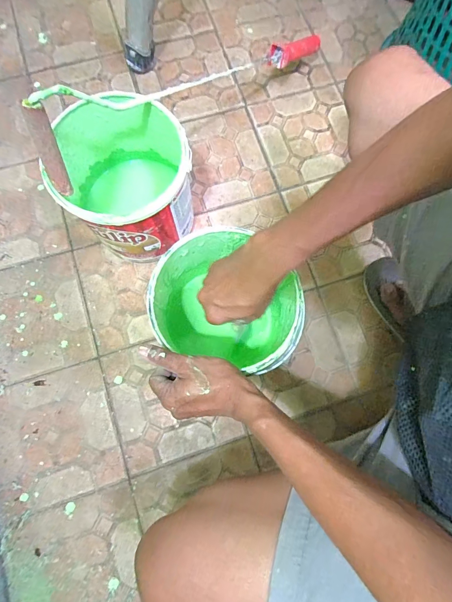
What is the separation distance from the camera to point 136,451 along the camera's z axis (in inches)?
19.71

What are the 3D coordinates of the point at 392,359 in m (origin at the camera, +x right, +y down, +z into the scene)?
(0.294, 0.103, 0.550)

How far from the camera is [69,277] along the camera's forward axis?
555 millimetres

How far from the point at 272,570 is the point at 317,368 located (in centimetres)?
31.1

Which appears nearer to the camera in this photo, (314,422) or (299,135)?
(314,422)

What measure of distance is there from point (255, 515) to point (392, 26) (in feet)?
3.184

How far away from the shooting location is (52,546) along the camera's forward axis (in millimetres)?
468

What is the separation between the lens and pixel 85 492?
19.08 inches

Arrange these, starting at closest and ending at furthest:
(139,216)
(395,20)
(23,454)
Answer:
1. (139,216)
2. (23,454)
3. (395,20)

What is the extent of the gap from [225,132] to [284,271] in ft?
1.499

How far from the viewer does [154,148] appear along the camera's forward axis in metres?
0.513

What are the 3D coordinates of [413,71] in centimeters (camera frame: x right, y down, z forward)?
(21.8, -26.7, 36.4)

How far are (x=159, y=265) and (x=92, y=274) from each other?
0.799 ft

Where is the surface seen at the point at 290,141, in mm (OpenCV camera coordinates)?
(128, -316, 619)

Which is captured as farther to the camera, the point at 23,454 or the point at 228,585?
the point at 23,454

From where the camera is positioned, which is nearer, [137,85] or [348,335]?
[348,335]

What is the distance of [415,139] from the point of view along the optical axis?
0.236 meters

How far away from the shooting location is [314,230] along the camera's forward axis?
273mm

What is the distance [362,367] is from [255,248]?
0.366 metres

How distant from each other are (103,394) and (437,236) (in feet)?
1.702

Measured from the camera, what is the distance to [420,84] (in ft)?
1.172

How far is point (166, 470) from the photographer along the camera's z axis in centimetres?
49.6

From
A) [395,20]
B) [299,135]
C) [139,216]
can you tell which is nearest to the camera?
[139,216]
